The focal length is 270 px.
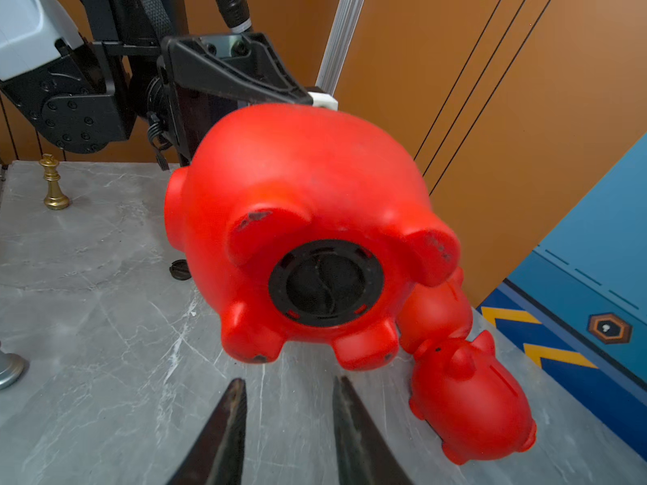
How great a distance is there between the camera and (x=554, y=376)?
0.530 metres

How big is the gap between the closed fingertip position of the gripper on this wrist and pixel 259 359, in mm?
21

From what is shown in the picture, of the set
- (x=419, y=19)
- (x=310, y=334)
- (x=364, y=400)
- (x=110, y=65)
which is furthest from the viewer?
(x=419, y=19)

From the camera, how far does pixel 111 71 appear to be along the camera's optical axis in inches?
7.51

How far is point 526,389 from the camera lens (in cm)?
47.2

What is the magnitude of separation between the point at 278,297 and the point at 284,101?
0.298ft

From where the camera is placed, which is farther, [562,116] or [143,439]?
[562,116]

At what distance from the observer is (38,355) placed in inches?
9.40

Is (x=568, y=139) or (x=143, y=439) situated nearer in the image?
(x=143, y=439)

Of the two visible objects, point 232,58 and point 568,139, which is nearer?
point 232,58

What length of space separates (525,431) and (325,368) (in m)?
0.204

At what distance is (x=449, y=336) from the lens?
38.9cm

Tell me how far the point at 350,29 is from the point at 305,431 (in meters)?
0.828

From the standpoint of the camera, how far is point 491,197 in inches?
21.97

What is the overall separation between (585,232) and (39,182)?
2.905 feet

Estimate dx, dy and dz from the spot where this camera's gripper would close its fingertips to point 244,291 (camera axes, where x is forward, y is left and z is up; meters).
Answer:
(0.003, 0.018, 0.032)

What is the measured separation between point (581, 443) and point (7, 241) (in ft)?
2.686

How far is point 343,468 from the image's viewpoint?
0.081 metres

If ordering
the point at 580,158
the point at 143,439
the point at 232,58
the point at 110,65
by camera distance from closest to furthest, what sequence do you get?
the point at 232,58 < the point at 110,65 < the point at 143,439 < the point at 580,158

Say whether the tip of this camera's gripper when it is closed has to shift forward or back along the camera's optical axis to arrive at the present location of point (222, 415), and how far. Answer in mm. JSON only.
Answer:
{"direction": "back", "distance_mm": 23}

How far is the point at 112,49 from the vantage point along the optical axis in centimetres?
18.7

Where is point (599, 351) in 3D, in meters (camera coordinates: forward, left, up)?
(0.487, -0.424, -0.157)

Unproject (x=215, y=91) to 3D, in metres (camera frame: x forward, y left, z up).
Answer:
(0.143, 0.060, 0.078)

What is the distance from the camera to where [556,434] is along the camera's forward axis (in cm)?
42.5

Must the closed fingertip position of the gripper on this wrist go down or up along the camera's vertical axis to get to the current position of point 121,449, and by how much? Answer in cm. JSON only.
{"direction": "down", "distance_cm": 11.9}

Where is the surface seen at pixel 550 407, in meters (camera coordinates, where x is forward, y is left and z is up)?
(0.461, -0.335, -0.230)

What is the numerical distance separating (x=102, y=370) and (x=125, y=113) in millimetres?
234
